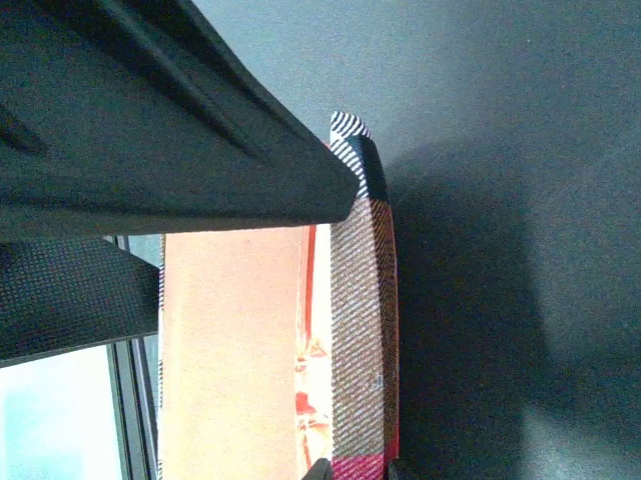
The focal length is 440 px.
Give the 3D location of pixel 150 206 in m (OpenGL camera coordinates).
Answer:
(-0.026, 0.005, -0.071)

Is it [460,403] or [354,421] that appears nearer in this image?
[354,421]

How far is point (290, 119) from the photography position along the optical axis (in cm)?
9.2

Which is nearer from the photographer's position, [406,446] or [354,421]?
[354,421]

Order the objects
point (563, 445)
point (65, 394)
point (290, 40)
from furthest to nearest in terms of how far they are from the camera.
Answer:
point (65, 394) → point (290, 40) → point (563, 445)

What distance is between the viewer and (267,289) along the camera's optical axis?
0.167 m

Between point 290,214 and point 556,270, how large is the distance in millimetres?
77

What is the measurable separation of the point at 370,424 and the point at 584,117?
0.316 ft

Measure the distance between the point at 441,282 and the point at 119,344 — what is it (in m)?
0.271

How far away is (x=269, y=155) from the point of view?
88 mm

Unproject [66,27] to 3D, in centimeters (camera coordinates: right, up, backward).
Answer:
(-3.9, 3.3, -6.9)

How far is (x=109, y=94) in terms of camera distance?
0.234 feet

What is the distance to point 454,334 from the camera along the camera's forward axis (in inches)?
5.42

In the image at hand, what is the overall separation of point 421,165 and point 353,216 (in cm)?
5.7

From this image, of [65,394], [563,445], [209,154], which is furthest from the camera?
[65,394]

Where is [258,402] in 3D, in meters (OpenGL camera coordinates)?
(-0.022, -0.060, -0.163)

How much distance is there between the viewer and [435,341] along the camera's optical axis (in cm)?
14.2

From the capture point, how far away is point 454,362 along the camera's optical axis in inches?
5.42

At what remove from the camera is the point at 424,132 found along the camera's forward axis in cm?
14.7

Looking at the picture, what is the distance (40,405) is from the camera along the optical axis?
475 millimetres

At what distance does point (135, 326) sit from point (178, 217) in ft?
0.294

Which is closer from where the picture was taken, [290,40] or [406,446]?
[406,446]

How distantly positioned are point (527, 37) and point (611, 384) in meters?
0.099
